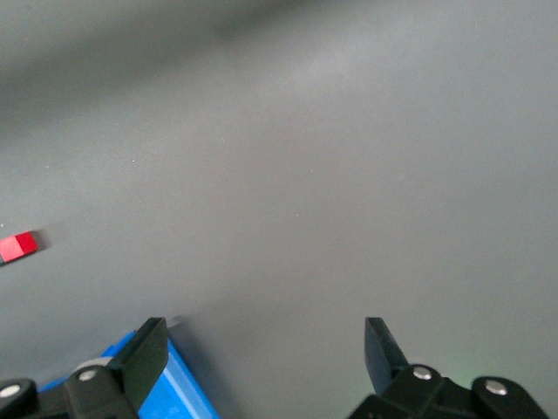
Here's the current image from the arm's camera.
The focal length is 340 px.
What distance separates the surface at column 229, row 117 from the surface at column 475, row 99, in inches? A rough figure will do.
16
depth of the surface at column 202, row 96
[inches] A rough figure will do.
22
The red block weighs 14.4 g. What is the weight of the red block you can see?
14.4 g
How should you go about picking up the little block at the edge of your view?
Move left to centre it, then grip opposite sides gently.
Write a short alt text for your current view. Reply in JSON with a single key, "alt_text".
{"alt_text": "A robot's view of a plain grey surface, with a small red block at the left edge and a blue object partly hidden behind a black gripper finger."}
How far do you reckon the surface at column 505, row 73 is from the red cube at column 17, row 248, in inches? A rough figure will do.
34
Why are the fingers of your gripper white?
They aren't white; they're black.
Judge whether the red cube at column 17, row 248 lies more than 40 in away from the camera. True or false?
false
